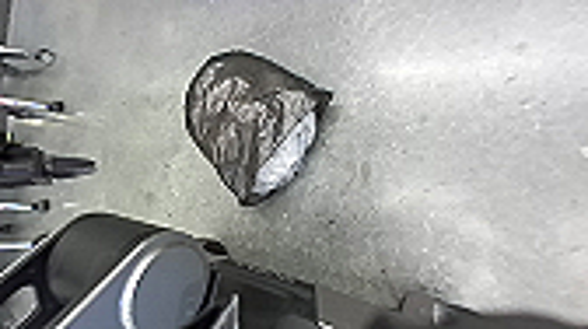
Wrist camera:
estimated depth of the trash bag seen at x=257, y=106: 70 centimeters
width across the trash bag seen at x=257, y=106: 31 centimeters
